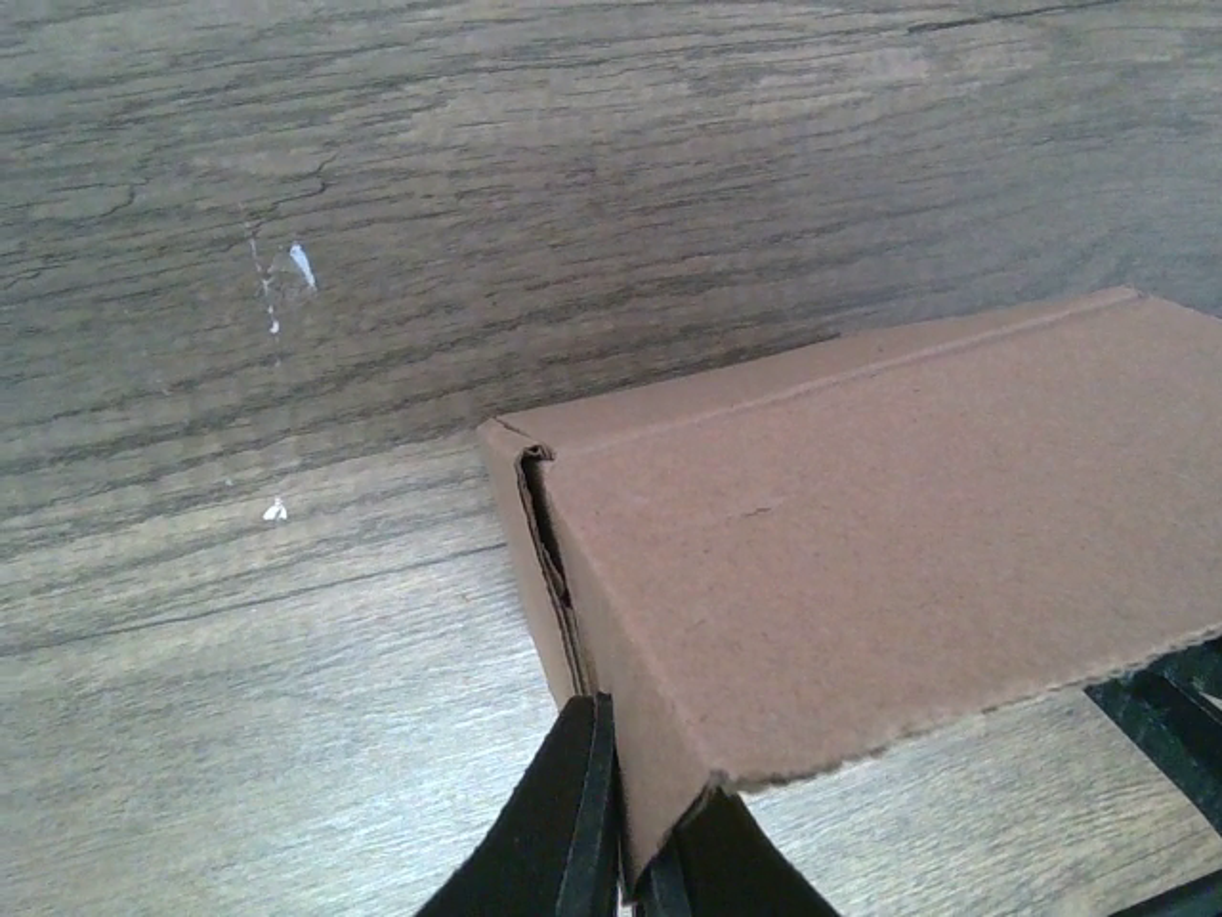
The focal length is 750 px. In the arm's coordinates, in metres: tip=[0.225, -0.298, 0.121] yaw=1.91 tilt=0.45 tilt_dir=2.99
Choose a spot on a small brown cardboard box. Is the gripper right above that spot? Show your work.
Small brown cardboard box: at (821, 553)
Where the gripper would land: (533, 583)
Error right in the picture ≈ 0.018 m
Error up in the picture ≈ 0.025 m
Picture right, in the arm's axes = (cos(yaw), sin(yaw)) = (cos(1.91), sin(1.91)) = (-0.333, 0.943)
Picture up, in the arm's axes = (-sin(yaw), cos(yaw)) = (-0.943, -0.333)
Move = error right × picture right + error up × picture up = 0.018 × (-0.333, 0.943) + 0.025 × (-0.943, -0.333) = (-0.030, 0.009) m
Goal = tip + move = (0.225, -0.298) + (-0.030, 0.009) = (0.195, -0.289) m
Length of the move = √((-0.030)² + 0.009²) = 0.031 m
Lined up (within 0.02 m)? 0.031 ≥ 0.02, so no
